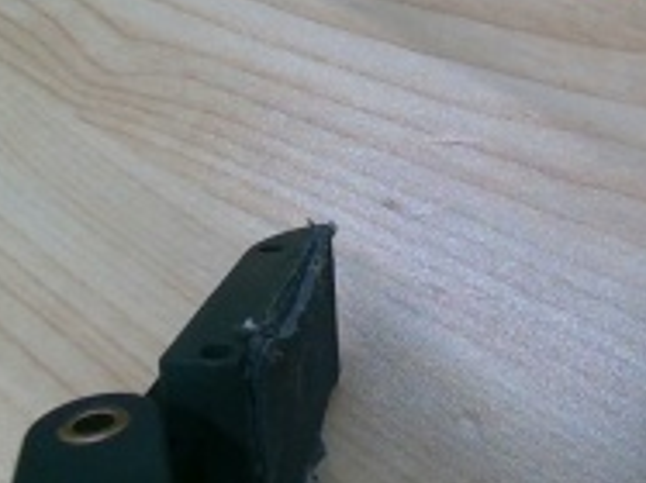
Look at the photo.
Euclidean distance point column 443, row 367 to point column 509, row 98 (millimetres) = 51
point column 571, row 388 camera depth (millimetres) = 102
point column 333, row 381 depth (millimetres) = 107
